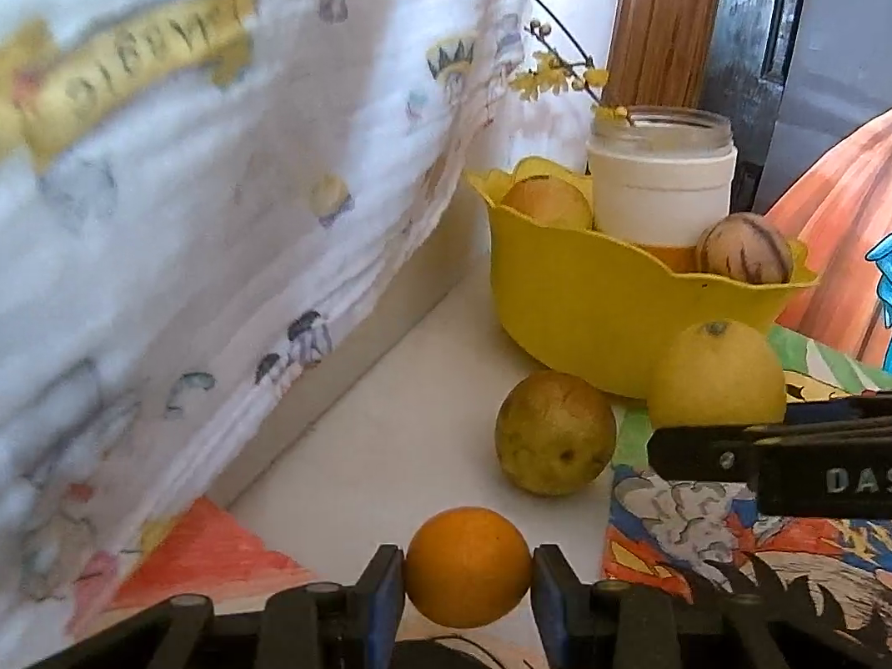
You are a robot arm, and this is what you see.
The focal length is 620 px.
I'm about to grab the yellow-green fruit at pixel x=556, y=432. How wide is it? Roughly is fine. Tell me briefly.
roughly 50 mm
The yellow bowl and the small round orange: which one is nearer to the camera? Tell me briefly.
The small round orange, I think.
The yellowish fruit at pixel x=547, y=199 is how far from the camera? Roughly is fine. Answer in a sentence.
The depth is 317 mm.
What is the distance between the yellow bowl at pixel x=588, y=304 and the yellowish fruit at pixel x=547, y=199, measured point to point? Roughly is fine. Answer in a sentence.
The distance is about 68 mm.
